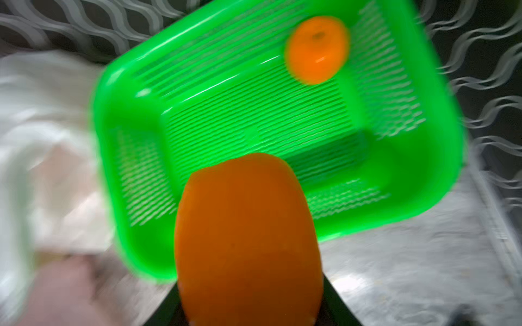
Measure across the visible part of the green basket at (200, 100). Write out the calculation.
Real size ≈ 37.5 cm
Edge pixels: (102, 163), (440, 76)
Size in pixels = √((440 - 102)² + (163 - 76)²) = 349 px
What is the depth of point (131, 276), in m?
0.334
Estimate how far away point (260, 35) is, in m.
0.256
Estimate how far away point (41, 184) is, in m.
0.217
